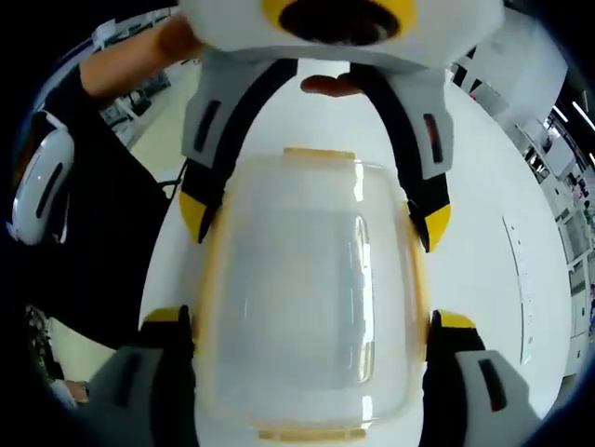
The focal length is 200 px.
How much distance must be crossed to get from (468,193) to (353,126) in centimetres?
25.3

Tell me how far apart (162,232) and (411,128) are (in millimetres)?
286

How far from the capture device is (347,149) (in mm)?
292

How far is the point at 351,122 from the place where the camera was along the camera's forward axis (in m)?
0.332

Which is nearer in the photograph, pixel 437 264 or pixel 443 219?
pixel 443 219

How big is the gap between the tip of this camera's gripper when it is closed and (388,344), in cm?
10.4

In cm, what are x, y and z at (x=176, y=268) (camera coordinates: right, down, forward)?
(-15.7, 5.1, 19.2)

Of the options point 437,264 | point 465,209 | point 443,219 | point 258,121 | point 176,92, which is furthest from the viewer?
point 176,92

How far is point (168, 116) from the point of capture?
169.9 cm

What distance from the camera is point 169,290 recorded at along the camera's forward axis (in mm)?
179

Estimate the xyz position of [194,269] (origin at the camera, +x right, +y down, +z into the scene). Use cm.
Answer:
(-12.9, 4.9, 19.4)

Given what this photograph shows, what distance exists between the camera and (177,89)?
6.953ft

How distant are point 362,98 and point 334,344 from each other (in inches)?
19.50

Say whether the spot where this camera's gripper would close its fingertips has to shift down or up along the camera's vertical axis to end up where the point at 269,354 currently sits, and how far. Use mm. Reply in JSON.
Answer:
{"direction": "down", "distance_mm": 65}

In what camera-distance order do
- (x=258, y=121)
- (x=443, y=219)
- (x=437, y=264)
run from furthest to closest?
(x=258, y=121), (x=437, y=264), (x=443, y=219)

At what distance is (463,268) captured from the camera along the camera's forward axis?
205 mm

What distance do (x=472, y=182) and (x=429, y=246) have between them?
31.7cm

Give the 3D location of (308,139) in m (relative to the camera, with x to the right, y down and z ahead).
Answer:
(0.001, -0.142, 0.299)

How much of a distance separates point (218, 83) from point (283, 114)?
1.037 feet

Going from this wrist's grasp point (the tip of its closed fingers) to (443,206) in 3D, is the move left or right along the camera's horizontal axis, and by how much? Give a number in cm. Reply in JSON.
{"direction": "right", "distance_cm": 7.2}

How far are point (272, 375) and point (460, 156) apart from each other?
51.3cm

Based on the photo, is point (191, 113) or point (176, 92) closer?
point (191, 113)

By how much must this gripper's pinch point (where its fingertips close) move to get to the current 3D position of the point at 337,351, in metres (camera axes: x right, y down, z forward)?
(0.018, 0.065, 0.031)

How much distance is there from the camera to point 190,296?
0.586 feet

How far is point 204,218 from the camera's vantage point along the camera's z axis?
0.371 ft

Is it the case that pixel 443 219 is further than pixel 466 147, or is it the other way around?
pixel 466 147

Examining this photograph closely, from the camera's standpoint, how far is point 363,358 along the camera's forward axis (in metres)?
0.156
